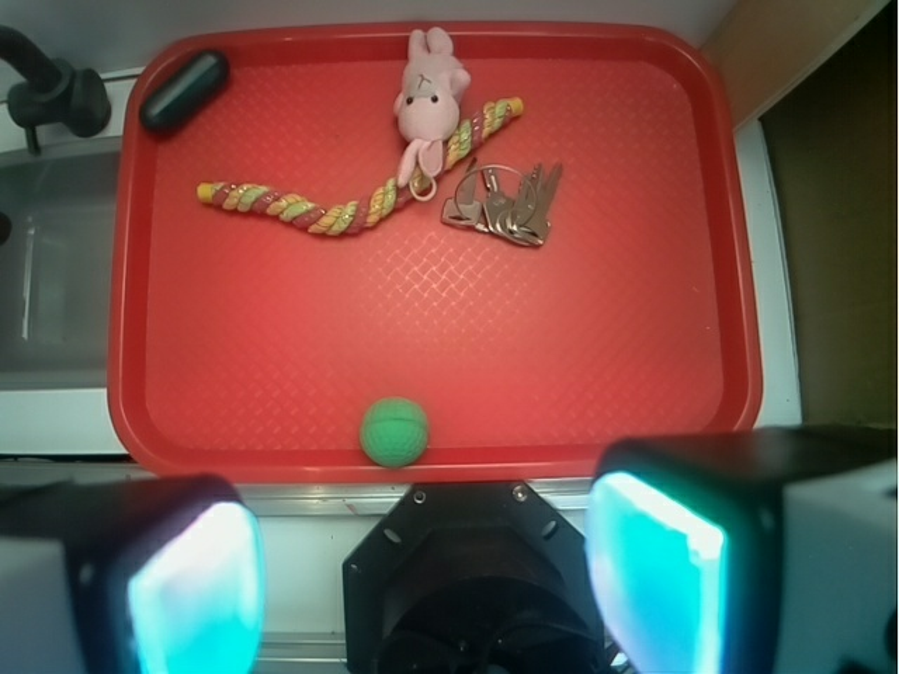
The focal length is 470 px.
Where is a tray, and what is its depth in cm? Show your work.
Location: (617, 350)
Opposite edges: (115, 253), (747, 253)
Span in pixels = 747 - 115 = 632 px
True span ~ 40.5 cm
Depth = focal length * true span / span in pixels = 470 * 40.5 / 632 = 30.1 cm
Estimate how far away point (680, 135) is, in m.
0.306
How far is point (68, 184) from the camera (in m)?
0.318
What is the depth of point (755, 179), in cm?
30.7
